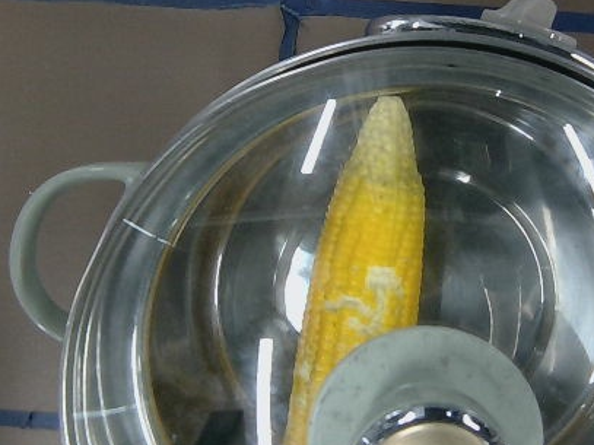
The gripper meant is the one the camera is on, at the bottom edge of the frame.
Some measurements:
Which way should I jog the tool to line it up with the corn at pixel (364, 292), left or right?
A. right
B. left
B. left
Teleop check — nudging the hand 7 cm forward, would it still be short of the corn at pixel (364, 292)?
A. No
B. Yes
B. Yes
